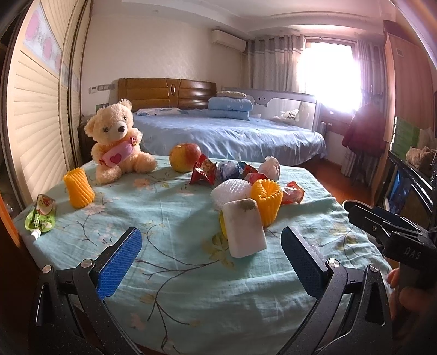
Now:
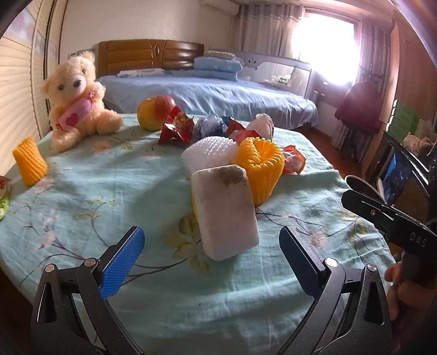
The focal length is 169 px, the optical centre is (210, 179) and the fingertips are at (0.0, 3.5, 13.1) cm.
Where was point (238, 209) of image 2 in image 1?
[252, 226]
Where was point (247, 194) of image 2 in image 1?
[257, 216]
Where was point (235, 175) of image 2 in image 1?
[250, 205]
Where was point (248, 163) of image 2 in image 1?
[258, 197]
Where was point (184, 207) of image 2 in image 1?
[215, 228]
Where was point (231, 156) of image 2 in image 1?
[247, 193]
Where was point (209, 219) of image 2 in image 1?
[234, 232]
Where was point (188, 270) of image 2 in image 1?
[220, 266]
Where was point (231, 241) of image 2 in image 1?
[248, 246]
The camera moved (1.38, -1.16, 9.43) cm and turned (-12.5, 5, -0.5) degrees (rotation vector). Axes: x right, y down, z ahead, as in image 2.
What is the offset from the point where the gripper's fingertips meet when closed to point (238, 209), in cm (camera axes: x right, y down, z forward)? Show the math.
Match in image 1: (252, 226)
Lens distortion: too large to triangulate
Depth: about 14.1 cm
Right of the camera = (x - centre x) * depth / focal length = (238 - 210) * 14.1 / 169 = 2.3 cm
Down from the camera = (y - centre y) * depth / focal length = (209 - 179) * 14.1 / 169 = 2.5 cm
From the fingertips = (right, down, depth) - fingertips = (2.3, 2.5, 14.1) - (0.0, 3.5, 13.1) = (2.3, -1.0, 1.0) cm
Would the fingertips close on that exact spot? maybe
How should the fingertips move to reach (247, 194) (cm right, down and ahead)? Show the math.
Match in image 1: (257, 216)
Lens distortion: too large to triangulate
Depth: about 14.6 cm
Right of the camera = (x - centre x) * depth / focal length = (247 - 210) * 14.6 / 169 = 3.2 cm
Down from the camera = (y - centre y) * depth / focal length = (194 - 179) * 14.6 / 169 = 1.3 cm
From the fingertips = (right, down, depth) - fingertips = (3.2, 1.3, 14.6) - (0.0, 3.5, 13.1) = (3.2, -2.2, 1.5) cm
Would the fingertips close on that exact spot? no
